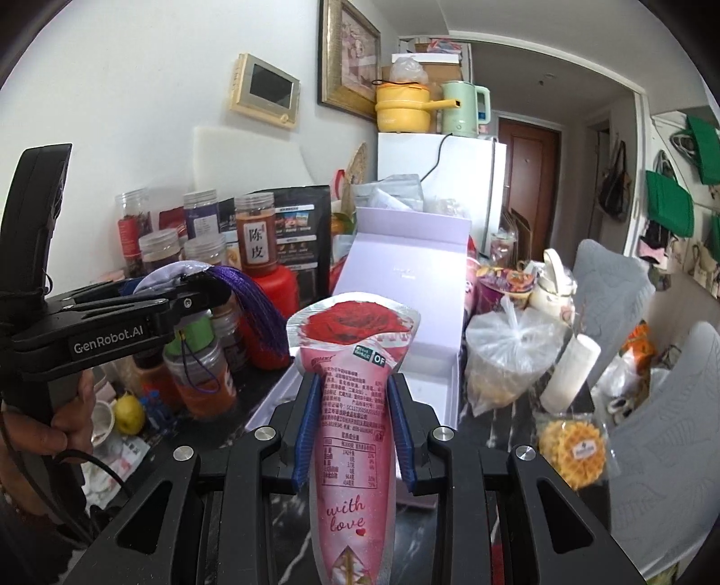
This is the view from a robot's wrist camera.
Please compare the white roll seen at (x=569, y=369) and the pink rose-printed packet seen at (x=356, y=396) and say which is nearer to the camera.
the pink rose-printed packet

Please compare the pouch seen at (x=164, y=275) and the snack pack seen at (x=572, y=446) and say which is nearer to the camera.
the pouch

Please compare the surface at (x=575, y=190) and the plastic bag seen at (x=509, y=356) and say which is nearer to the camera.
the plastic bag seen at (x=509, y=356)

